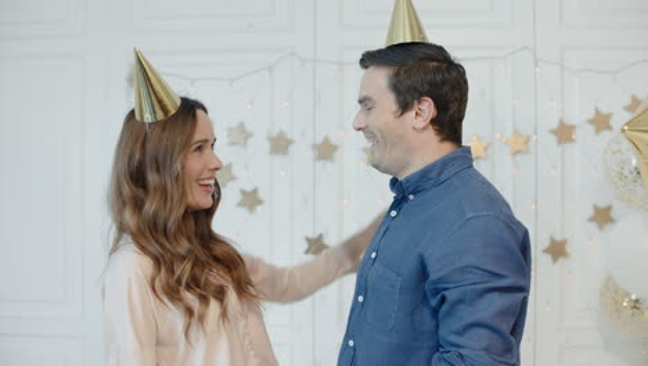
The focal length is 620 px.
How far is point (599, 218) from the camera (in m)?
2.742
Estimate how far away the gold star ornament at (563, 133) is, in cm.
275.2
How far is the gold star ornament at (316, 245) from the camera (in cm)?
285.2
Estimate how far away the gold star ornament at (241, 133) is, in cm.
289.5
